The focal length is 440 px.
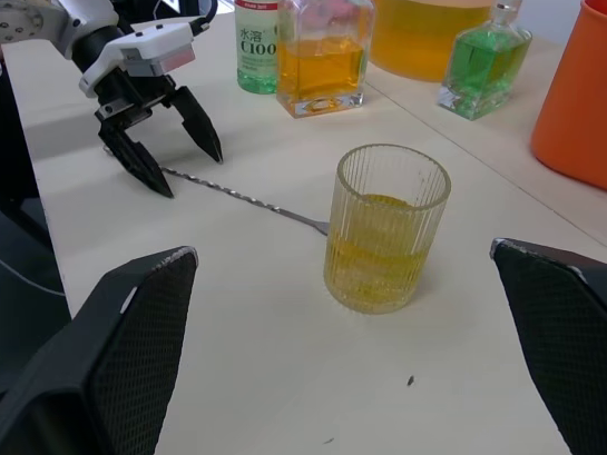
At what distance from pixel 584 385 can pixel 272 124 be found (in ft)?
1.418

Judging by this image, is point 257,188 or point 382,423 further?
point 257,188

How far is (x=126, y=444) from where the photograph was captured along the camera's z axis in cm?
6.5

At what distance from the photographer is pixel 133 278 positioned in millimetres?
74

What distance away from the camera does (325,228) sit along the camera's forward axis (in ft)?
1.164

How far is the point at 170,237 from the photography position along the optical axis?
0.333 m

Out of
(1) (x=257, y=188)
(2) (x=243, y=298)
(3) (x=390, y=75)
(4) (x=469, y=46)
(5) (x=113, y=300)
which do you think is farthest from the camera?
(3) (x=390, y=75)

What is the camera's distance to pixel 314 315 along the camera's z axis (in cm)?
29.2

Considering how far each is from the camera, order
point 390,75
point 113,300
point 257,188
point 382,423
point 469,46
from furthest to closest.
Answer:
point 390,75 > point 469,46 > point 257,188 > point 382,423 > point 113,300

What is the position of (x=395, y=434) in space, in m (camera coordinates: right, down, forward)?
(0.050, 0.112, 0.236)

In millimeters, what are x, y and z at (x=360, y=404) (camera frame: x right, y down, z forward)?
(32, 100, 248)

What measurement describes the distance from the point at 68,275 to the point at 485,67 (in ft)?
1.502

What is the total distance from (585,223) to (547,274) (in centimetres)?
36.8

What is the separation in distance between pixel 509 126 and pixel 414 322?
1.087ft

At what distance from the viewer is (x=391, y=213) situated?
24.3cm

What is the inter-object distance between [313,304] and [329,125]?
0.811 feet

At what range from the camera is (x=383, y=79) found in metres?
0.581

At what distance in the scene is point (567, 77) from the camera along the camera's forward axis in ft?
1.300

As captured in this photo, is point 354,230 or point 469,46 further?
point 469,46

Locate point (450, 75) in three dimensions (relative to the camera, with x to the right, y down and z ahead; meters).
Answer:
(0.173, -0.179, 0.509)

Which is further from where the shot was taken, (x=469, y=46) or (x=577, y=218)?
(x=469, y=46)

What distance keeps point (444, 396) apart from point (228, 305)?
14.6 cm

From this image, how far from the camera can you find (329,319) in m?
0.291
